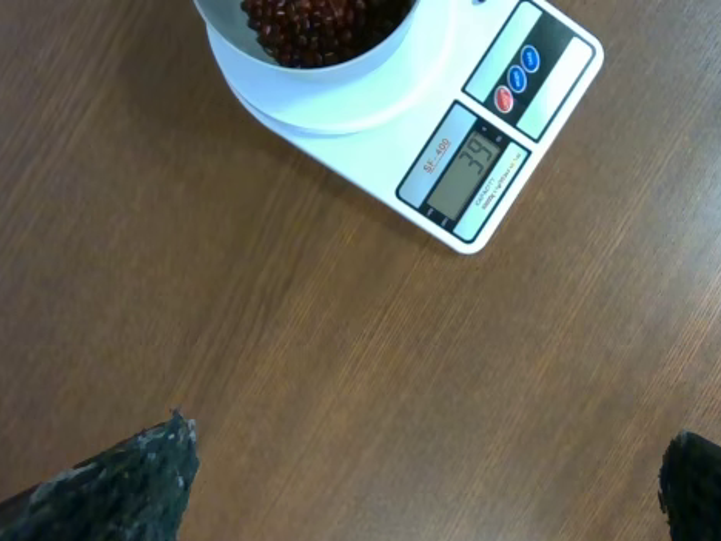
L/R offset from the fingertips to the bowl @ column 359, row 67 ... left: 3.8 cm
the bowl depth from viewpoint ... 24.7 cm
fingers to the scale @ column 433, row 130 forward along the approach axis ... 23.2 cm
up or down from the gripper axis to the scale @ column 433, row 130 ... up
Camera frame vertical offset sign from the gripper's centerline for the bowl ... up
